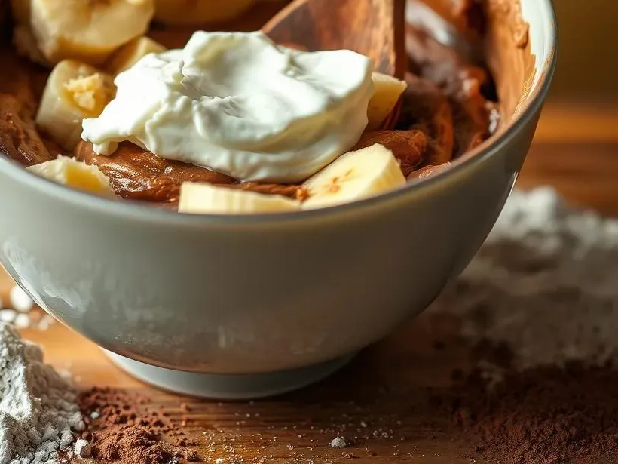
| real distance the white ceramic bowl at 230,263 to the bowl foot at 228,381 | 7 cm. |
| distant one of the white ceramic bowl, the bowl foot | The bowl foot. |
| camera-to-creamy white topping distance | 41 cm. |
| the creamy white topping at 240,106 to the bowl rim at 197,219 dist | 6 cm. |
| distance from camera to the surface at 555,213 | 49 cm. |
